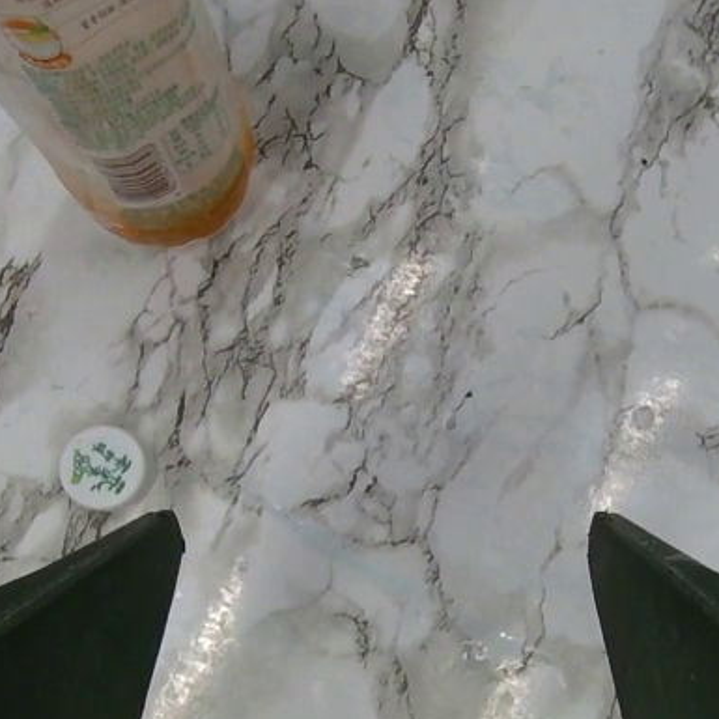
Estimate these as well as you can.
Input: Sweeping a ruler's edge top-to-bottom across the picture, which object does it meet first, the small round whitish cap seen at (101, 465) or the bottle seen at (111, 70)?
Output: the bottle
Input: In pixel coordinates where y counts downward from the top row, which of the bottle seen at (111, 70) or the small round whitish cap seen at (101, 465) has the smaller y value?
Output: the bottle
